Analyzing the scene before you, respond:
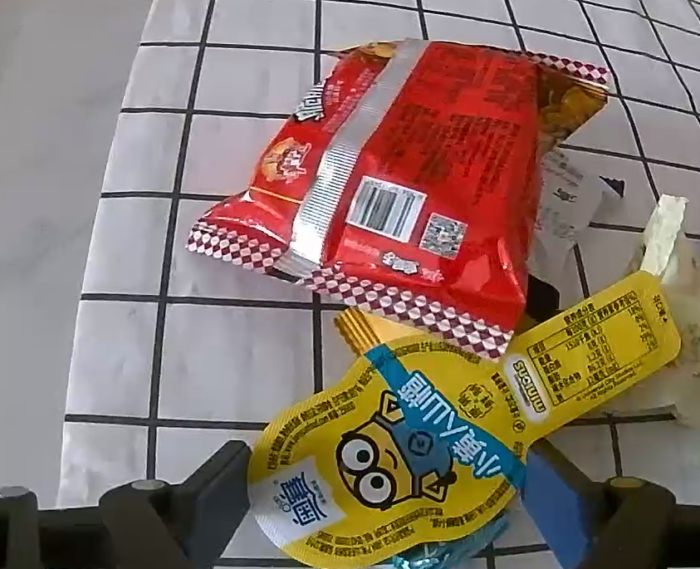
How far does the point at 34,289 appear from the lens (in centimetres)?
17.8

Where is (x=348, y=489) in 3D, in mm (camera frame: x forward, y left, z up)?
(141, 1, -48)

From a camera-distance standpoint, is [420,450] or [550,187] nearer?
[420,450]

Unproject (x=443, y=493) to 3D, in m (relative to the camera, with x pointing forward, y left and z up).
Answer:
(0.139, -0.021, -0.049)

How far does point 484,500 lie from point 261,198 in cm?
10.4

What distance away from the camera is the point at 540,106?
0.181 metres

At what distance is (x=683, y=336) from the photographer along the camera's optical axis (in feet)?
0.504

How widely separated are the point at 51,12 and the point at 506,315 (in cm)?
23.2

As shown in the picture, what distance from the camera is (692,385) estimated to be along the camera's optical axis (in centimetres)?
15.8

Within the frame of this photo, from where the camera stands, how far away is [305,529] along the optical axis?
13.8 centimetres

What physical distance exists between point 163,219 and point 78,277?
3.3cm

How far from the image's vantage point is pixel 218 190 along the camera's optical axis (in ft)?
0.668

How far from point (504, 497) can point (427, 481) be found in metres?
0.019

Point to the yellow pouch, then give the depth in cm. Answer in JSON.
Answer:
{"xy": [436, 440], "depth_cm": 14.2}

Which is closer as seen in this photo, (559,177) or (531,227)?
(531,227)

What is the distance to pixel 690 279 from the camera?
16.1 cm

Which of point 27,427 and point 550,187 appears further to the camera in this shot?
point 550,187

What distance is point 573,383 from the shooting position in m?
0.146
